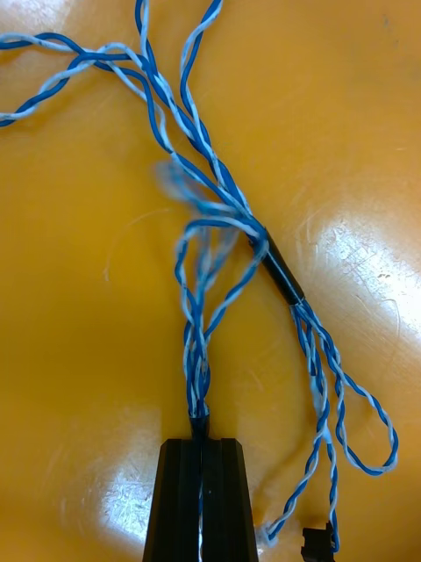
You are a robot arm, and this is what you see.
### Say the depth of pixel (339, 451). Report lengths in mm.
106 millimetres.

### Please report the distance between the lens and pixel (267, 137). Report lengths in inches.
3 inches.

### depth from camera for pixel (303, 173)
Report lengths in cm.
8 centimetres.

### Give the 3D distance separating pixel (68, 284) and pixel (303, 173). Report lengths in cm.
6 centimetres.

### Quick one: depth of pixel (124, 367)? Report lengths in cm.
9 centimetres.

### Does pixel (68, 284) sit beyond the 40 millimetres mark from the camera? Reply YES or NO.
YES.

